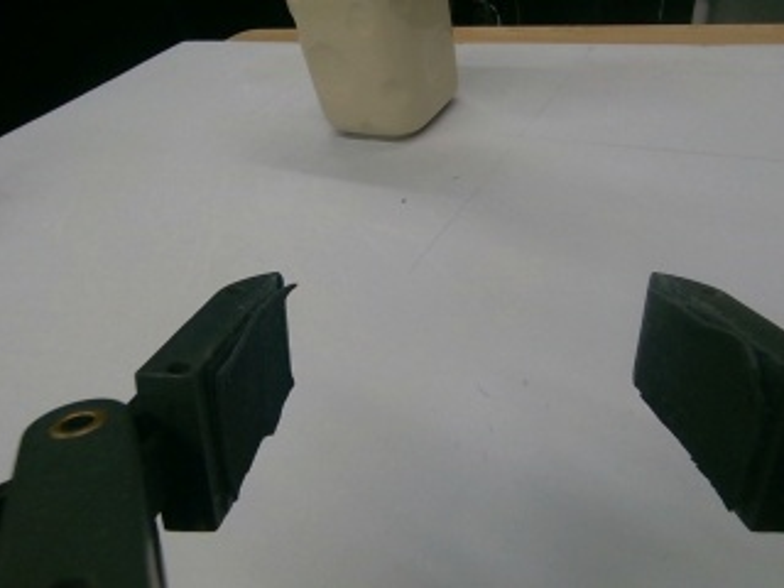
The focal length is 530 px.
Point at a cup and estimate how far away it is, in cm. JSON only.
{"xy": [378, 67], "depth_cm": 31.7}
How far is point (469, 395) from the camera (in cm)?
19.8
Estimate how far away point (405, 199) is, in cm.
30.2
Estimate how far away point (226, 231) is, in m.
0.31
